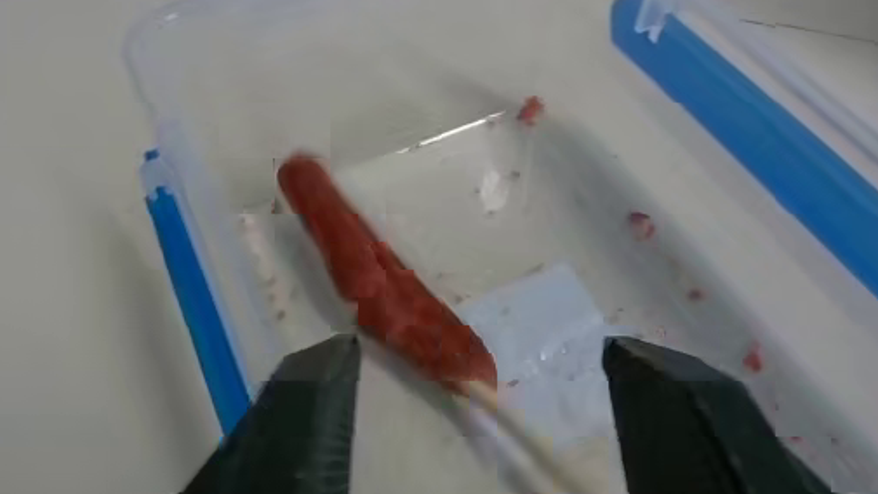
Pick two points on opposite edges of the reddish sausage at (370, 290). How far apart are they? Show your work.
True span ≈ 1.9 cm
Edge pixels: (353, 307), (402, 262)
Apparent span = √((402 - 353)² + (307 - 262)²) = 67 px
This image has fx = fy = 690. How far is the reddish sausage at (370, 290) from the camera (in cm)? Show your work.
Depth = focal length × true span / apparent span = 690 × 1.9 / 67 = 19.6 cm
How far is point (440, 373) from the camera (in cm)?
18.4
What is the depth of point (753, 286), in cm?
19.6
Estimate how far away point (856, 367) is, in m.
0.179
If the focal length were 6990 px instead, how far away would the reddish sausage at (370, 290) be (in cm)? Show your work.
Depth = focal length × true span / apparent span = 6990 × 1.9 / 67 = 198.2 cm
